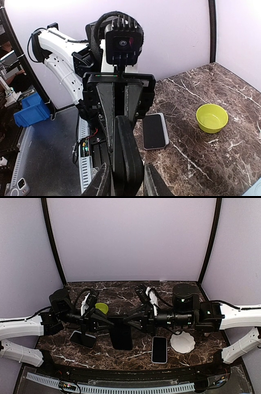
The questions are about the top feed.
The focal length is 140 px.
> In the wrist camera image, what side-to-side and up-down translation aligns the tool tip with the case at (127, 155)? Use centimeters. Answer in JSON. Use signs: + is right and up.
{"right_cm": 0.0, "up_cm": 1.6}
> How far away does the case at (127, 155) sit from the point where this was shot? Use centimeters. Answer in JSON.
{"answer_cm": 8.6}
